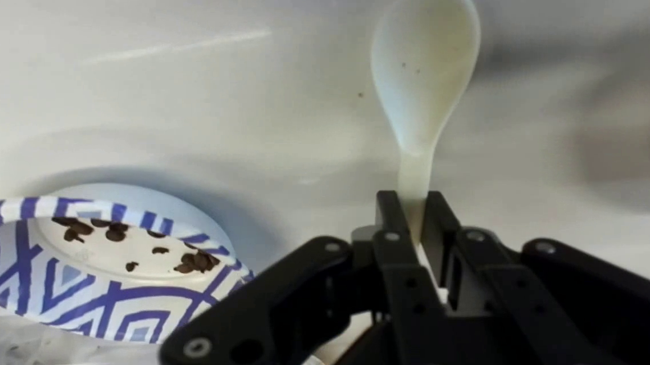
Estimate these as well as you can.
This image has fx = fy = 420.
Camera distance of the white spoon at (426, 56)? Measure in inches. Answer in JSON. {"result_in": 5.7}
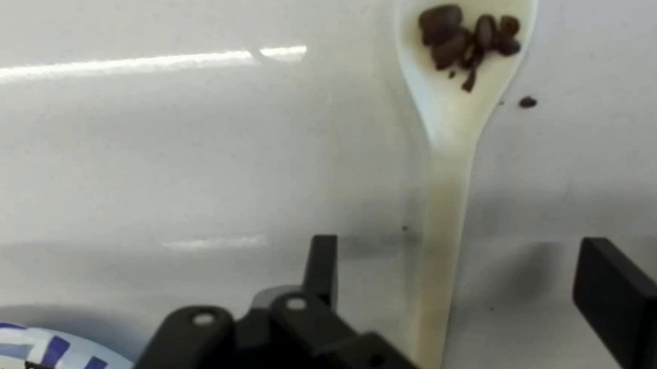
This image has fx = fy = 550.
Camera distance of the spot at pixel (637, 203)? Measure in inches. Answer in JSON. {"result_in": 6.6}
